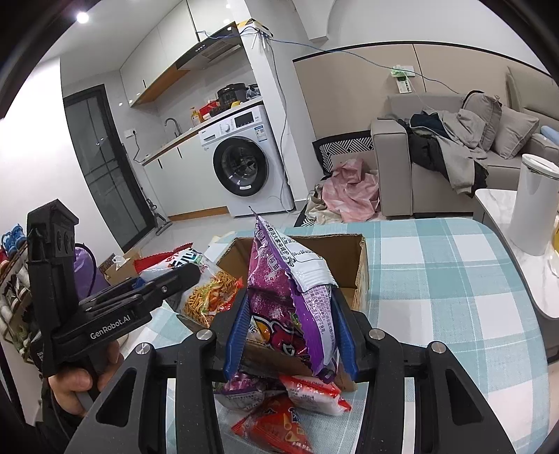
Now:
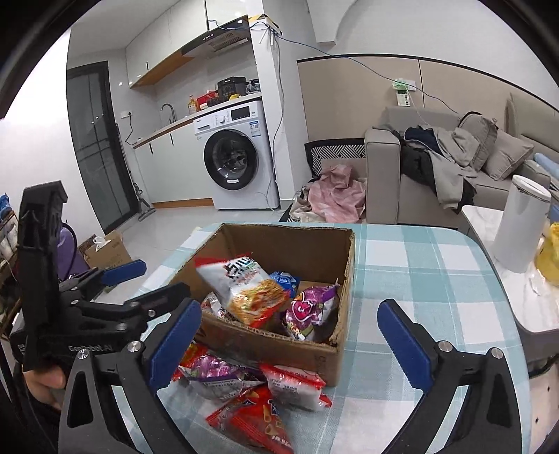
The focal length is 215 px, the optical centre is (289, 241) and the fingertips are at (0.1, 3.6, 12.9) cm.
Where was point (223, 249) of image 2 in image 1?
[239, 262]
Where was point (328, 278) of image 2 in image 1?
[343, 284]
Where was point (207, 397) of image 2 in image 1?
[231, 409]
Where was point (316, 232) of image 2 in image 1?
[326, 240]
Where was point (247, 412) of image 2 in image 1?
[269, 421]
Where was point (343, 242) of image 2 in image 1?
[354, 248]
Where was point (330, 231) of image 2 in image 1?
[340, 238]
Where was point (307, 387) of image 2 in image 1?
[323, 395]
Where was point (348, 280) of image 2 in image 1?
[359, 289]
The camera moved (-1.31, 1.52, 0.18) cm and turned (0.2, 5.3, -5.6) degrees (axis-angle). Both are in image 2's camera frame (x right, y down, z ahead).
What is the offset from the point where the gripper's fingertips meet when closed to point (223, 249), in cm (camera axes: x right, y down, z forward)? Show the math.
Same point in image 1: (239, 262)
Lens distortion: small
With the camera's turn undone = (239, 262) rotated by (-0.2, -5.3, 5.6) degrees = (216, 257)
Shift in y = 257 - 249 = 8 px, too small to triangulate
Depth by eye ≈ 35.0 cm
Right of the camera ≈ -11.1 cm
Down from the camera ≈ 1.2 cm
From the fingertips = (right, down, depth) - fingertips = (-11.1, 1.2, 35.0) - (0.1, 3.6, 12.9) = (-11.2, -2.4, 22.1) cm
Between the fingers? no
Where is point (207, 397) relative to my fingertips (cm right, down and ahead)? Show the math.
Same point in image 1: (231, 409)
Lens distortion: large, but it mostly cancels out here
With the camera's turn undone = (231, 409) rotated by (-0.2, -5.3, 5.6) degrees = (192, 408)
Shift in x = 192 - 207 = -15 px
Pixels from centre = 192 - 289 = -97 px
Depth = (focal length * move right - pixels from centre * move ahead) / shift = (215 * (-1.31) - (-97) * 0.18) / (-15) = (-281.65 - (-17.46)) / (-15) = -264.19 / (-15) = 17.6 cm
Right of the camera ≈ -9.0 cm
Down from the camera ≈ 17.1 cm
From the fingertips = (right, down, depth) - fingertips = (-9.0, 17.1, 17.6) - (0.1, 3.6, 12.9) = (-9.1, 13.5, 4.7) cm
Between the fingers? no
